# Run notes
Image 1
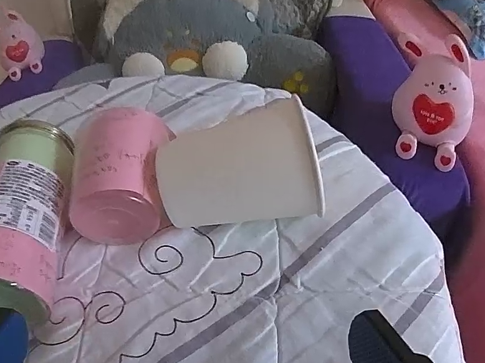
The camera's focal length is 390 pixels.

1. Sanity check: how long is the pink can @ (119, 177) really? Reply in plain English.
8.8 centimeters, roughly.
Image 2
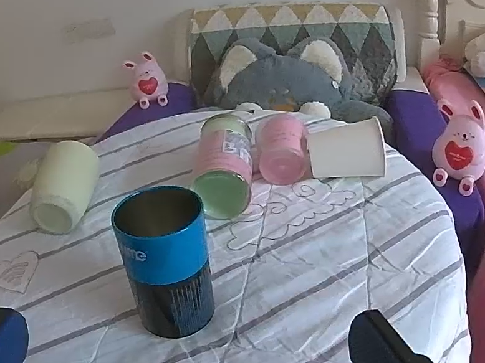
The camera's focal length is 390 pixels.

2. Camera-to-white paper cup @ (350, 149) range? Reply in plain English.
That's 40.9 centimeters.
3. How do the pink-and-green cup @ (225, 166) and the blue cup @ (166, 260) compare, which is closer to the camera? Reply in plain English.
The blue cup, it seems.
